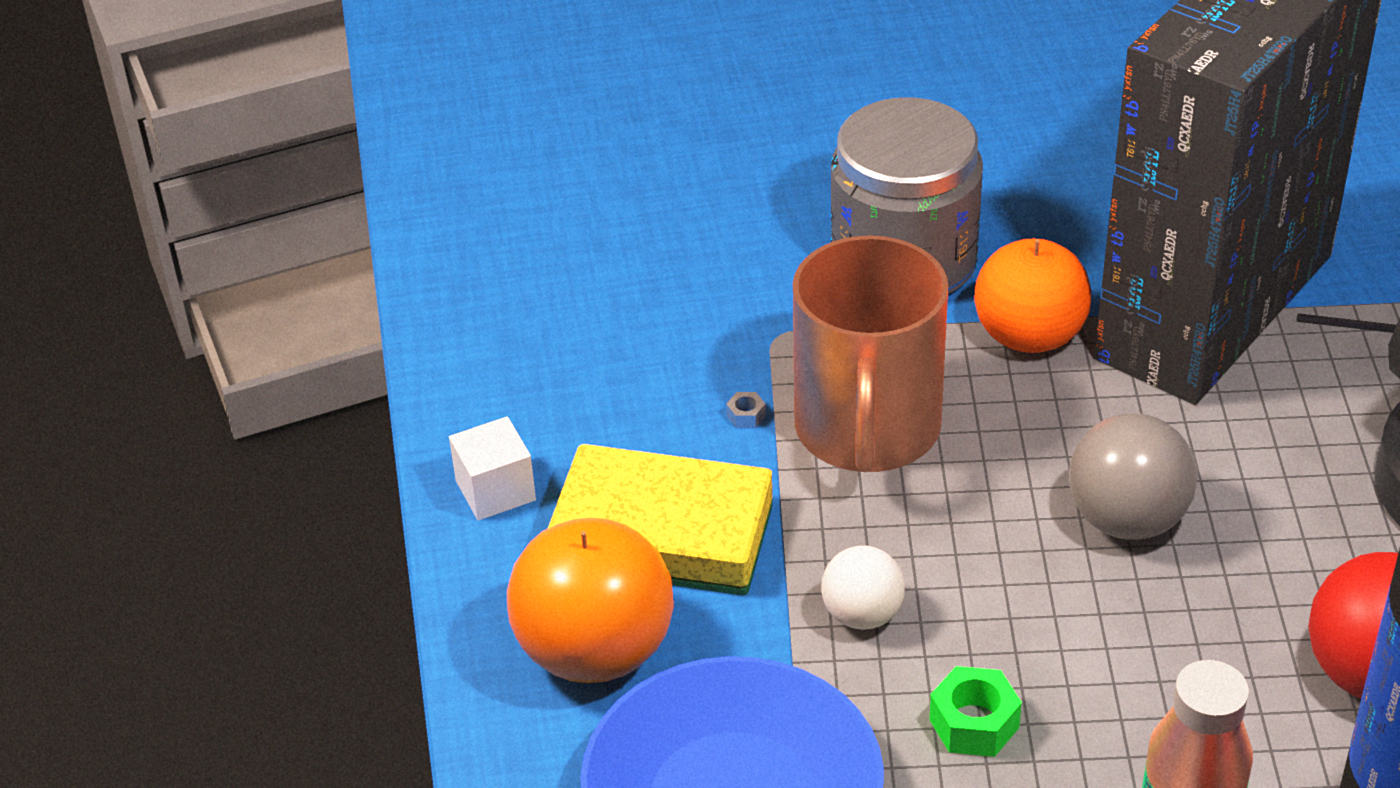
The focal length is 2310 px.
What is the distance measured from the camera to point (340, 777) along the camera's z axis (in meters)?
2.21

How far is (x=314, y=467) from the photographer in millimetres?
2514

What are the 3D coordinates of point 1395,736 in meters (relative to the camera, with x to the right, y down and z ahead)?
(0.306, 0.151, 1.017)

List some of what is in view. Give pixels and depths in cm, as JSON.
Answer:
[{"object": "ball", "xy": [1133, 476], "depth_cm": 118.6}]

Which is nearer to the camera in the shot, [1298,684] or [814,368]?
[1298,684]

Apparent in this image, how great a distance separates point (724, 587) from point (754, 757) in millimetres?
113

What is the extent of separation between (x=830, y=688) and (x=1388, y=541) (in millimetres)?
321

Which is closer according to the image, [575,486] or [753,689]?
[753,689]

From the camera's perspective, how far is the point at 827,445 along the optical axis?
4.173 feet

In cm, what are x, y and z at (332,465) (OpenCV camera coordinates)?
(-40.0, 7.8, 251.5)

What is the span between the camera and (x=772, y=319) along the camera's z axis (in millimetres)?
1374

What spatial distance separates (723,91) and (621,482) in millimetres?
397

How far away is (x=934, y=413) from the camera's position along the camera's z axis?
4.172ft

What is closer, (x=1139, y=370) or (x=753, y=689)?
(x=753, y=689)

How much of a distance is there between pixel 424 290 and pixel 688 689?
371 millimetres

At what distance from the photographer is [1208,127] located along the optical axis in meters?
1.18

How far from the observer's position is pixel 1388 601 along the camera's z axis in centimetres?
99.8

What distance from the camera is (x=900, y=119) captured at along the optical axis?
1.35m
